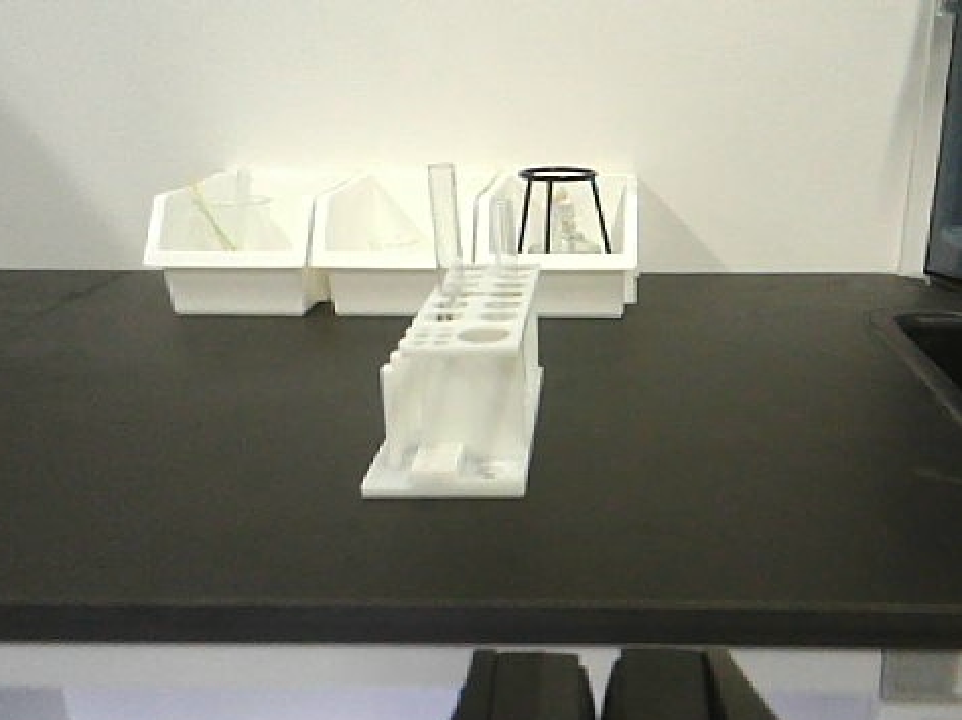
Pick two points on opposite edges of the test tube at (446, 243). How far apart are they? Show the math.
Real size ≈ 8.8 cm
Edge pixels: (440, 163), (450, 288)
Size in the image = √((450 - 440)² + (288 - 163)²) = 125 px
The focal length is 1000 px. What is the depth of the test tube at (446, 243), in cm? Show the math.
Distance = focal length × real size / size in the image = 1000 × 8.8 / 125 = 70.4 cm
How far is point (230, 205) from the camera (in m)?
1.030
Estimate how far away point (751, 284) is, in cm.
111.7
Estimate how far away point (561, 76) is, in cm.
110.6
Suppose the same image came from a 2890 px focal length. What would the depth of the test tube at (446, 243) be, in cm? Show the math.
Distance = focal length × real size / size in the image = 2890 × 8.8 / 125 = 203.5 cm
